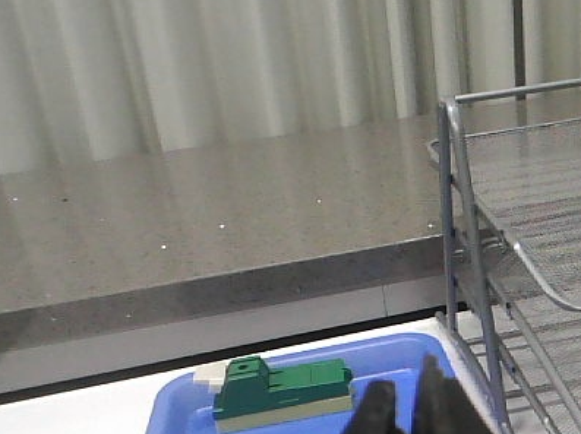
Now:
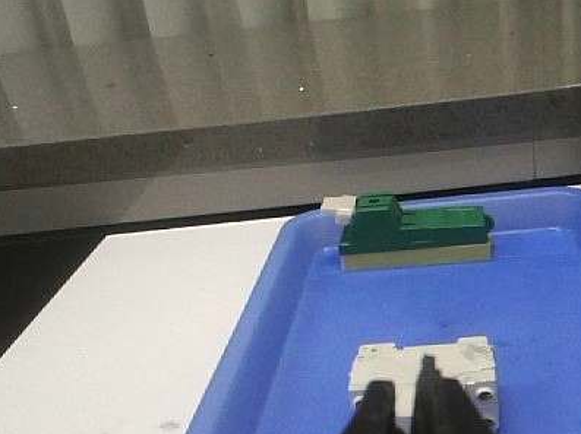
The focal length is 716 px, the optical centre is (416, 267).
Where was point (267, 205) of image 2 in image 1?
[135, 364]
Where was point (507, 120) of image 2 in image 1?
[357, 271]
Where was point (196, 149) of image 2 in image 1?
[64, 321]
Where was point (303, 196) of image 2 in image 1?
[171, 351]
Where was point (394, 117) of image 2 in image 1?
[255, 277]
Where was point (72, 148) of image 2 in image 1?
out of view
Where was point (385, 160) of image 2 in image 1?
[250, 313]
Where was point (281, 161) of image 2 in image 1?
[150, 323]
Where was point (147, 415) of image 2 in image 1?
out of view
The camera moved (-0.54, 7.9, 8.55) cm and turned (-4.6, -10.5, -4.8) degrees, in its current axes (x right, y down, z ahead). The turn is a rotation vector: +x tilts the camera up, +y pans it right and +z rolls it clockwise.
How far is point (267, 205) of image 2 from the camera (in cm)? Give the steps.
Match in image 1: (135, 364)
Lens distortion: small
Without the rotation = (135, 364) rotated by (4.6, 10.5, 4.8) degrees = (275, 285)
Parallax in y = 285 − 205 = 80 px
Pixels from centre = 285 − 267 = 18 px
Depth = (focal length × move down − pixels from centre × move ahead) / parallax = (716 × 7.9 − 18 × 8.55) / 80 = (5656.4 − 153.9) / 80 = 5502.5 / 80 = 68.8 cm
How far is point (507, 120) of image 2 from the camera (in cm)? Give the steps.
Match in image 1: (357, 271)
Lens distortion: small
Without the rotation = (357, 271) rotated by (4.6, 10.5, 4.8) degrees = (491, 214)
Parallax in y = 214 − 120 = 94 px
Pixels from centre = 214 − 267 = -53 px
Depth = (focal length × move down − pixels from centre × move ahead) / parallax = (716 × 7.9 − (-53) × 8.55) / 94 = (5656.4 − (-453.15)) / 94 = 6109.55 / 94 = 65.0 cm
